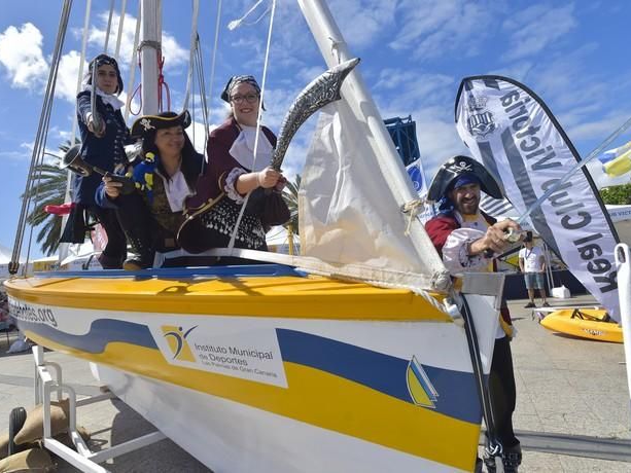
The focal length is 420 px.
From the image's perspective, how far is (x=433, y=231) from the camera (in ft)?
5.96

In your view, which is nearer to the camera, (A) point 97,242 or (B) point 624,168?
(A) point 97,242

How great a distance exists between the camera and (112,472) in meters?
2.63

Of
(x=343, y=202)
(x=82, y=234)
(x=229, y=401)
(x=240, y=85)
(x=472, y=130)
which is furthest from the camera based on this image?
(x=472, y=130)

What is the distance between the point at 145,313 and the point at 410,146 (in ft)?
48.1

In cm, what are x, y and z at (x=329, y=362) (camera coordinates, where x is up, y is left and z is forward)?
(-41, -5, 136)

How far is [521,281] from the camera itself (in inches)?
481

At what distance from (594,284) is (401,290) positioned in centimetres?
329

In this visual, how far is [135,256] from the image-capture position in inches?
127

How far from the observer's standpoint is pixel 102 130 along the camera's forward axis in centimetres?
287

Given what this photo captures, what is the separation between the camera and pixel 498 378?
2001 millimetres

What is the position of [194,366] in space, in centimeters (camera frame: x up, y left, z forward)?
(-56, 52, 179)

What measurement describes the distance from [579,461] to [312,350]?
186cm

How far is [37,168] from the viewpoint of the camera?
4141 mm

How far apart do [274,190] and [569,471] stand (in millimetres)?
2073

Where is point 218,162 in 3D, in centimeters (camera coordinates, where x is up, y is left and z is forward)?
(39, 51, 219)

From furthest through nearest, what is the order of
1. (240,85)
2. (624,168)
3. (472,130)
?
(624,168) → (472,130) → (240,85)

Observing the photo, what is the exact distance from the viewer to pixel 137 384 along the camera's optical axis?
110 inches

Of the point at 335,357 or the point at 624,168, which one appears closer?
the point at 335,357

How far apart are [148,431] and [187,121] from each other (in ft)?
8.12

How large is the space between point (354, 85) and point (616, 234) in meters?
3.33

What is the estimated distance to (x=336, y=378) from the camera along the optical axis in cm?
136

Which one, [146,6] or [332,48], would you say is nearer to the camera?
[332,48]
